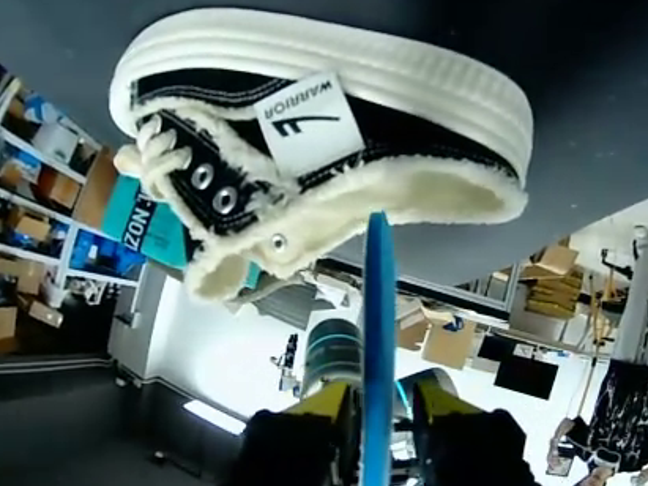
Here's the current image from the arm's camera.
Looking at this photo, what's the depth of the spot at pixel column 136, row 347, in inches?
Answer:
146.5 in
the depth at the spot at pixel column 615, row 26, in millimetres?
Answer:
58 mm
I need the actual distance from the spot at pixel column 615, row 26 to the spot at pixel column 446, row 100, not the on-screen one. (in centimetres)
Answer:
7.3 cm
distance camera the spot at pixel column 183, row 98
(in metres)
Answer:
0.138 m
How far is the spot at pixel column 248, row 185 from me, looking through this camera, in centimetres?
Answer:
12.7 cm
